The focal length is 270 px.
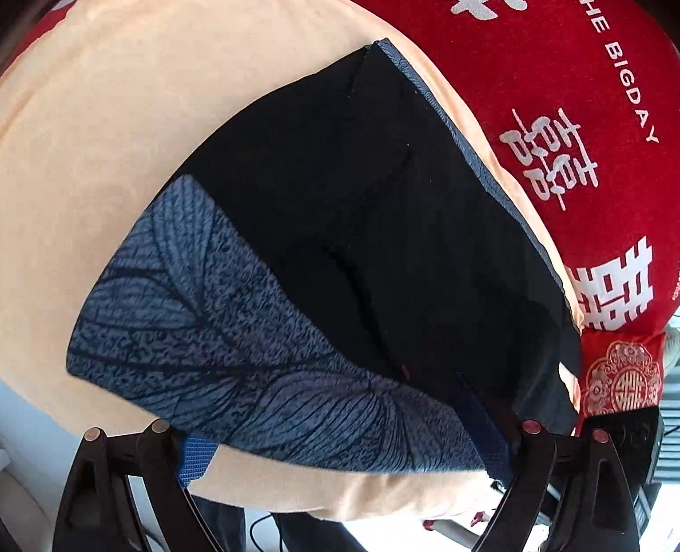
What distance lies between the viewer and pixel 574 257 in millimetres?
409

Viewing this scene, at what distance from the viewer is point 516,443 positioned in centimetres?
5.6

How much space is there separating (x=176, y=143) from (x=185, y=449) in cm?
15.8

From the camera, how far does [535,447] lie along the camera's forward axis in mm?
52

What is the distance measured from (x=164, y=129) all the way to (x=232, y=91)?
0.056m

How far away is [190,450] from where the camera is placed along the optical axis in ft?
0.197

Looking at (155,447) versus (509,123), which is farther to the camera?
(509,123)

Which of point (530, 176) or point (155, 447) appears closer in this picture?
point (155, 447)

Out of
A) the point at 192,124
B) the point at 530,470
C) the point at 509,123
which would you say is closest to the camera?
the point at 530,470

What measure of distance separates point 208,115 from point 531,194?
1.546 ft

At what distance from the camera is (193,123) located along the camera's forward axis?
13.5cm

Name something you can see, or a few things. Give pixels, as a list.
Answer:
- pants [352, 238]
- peach-coloured bed cover [77, 145]
- red cushion [622, 380]

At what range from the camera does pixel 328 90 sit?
180 millimetres

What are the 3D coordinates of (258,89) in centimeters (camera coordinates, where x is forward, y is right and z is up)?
(15.9, -5.9, 13.6)

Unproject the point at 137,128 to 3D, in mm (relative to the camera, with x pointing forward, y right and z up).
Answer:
(115, -124, 93)

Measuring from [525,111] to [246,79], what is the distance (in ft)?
1.212

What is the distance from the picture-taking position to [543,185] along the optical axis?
1.128 ft

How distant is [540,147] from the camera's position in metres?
0.302
